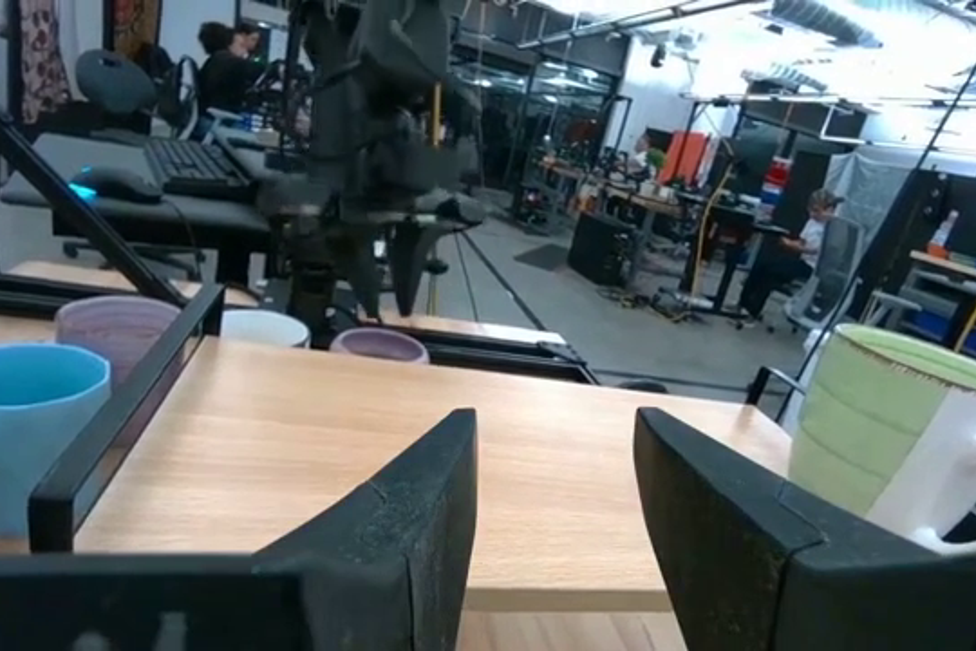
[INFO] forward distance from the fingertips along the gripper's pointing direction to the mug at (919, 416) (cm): 10.5
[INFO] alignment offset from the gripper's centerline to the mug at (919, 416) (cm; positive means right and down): [+15.1, +5.7]
